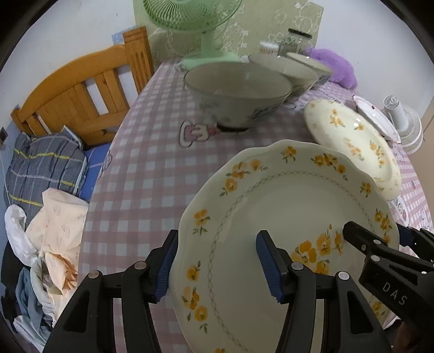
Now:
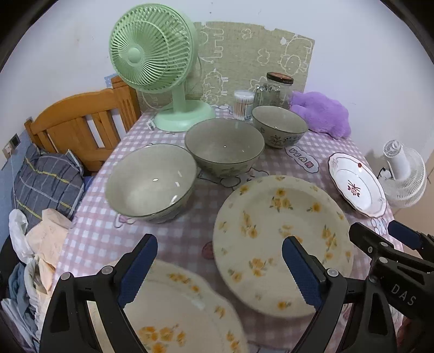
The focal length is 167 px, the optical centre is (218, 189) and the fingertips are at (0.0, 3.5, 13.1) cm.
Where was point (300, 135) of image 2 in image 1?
[324, 78]
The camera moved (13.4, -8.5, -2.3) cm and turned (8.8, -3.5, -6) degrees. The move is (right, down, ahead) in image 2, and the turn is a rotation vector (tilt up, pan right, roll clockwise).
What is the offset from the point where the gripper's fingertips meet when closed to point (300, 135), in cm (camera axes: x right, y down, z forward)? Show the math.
Same point in image 1: (324, 78)
Lens distortion: too large to triangulate
Depth ~ 28.3 cm
Right of the camera ~ 15.7 cm
Down from the camera ~ -10.6 cm
Offset = (right, down, depth) - fingertips = (15.7, -10.6, 28.3) - (0.0, 3.5, 13.1) = (15.7, -14.1, 15.2) cm
If I closed now, would that point be between the fingertips? no
